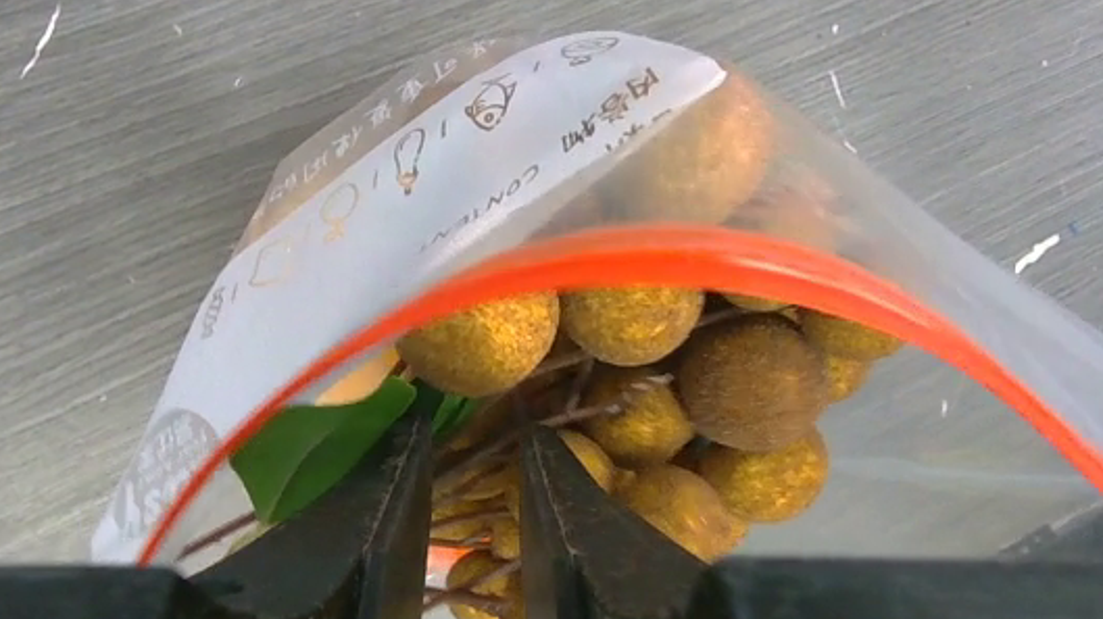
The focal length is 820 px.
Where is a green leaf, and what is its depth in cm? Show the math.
Location: (299, 457)
Edges: (249, 492), (399, 380)
Size in the image = sqrt((399 - 249)^2 + (492 - 380)^2) = 187 px
Physical size ≈ 3.1 cm
Distance = focal length * physical size / size in the image = 820 * 3.1 / 187 = 13.6 cm
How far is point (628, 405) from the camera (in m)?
0.154
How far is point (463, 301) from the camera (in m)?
0.112
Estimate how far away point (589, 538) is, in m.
0.089
